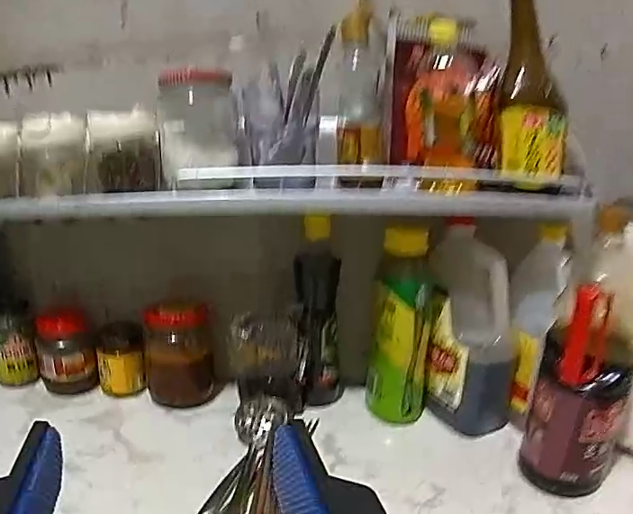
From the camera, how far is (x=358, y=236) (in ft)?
2.294

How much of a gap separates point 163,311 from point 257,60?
0.331 metres

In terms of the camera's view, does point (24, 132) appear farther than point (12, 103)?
No

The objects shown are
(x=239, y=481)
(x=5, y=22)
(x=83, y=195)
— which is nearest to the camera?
(x=239, y=481)

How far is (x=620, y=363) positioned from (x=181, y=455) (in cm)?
49.4

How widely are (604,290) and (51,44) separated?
0.725 meters

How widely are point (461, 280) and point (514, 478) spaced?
0.786 ft

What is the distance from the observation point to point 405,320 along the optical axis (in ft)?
2.143

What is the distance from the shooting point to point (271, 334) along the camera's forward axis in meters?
0.687

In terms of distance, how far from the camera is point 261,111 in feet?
1.979

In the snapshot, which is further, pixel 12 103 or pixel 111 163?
pixel 12 103

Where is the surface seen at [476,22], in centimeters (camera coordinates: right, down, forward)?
(22.4, -30.1, 66.2)

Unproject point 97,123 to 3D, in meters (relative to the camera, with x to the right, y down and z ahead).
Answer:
(-0.247, -0.159, 0.596)

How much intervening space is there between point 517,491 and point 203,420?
39.4 cm

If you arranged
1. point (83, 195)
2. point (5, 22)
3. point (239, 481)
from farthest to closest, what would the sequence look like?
point (5, 22) > point (83, 195) > point (239, 481)

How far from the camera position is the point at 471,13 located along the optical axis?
66.0 centimetres

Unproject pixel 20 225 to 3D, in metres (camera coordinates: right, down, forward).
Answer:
(-0.416, -0.050, 0.708)

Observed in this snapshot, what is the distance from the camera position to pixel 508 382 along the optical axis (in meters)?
0.659

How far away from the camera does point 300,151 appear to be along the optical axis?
0.607 metres

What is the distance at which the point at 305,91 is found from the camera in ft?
1.961

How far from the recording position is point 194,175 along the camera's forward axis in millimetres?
592

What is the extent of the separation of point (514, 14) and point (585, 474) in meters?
0.503

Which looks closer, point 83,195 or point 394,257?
point 83,195
